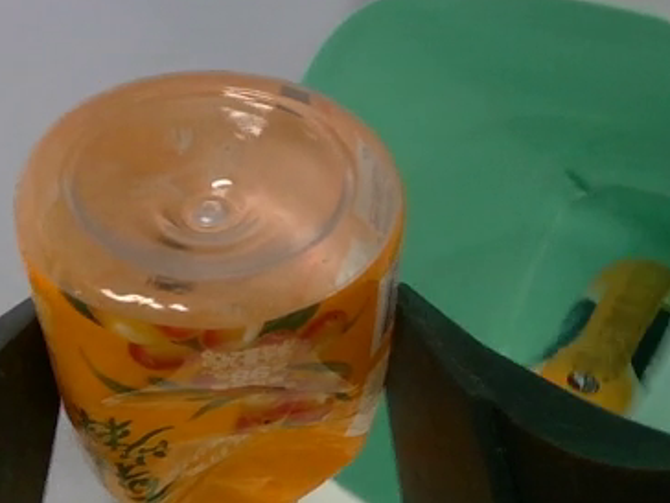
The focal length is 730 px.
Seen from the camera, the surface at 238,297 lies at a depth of 104 millimeters.
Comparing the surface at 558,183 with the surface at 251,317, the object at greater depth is the surface at 558,183.
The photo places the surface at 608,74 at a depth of 341 millimeters.
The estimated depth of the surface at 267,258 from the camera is 110 millimeters.
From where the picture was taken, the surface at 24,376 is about 112 millimeters away.
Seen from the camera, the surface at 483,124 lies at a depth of 430 millimeters.
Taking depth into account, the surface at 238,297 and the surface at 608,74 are 287 millimeters apart.
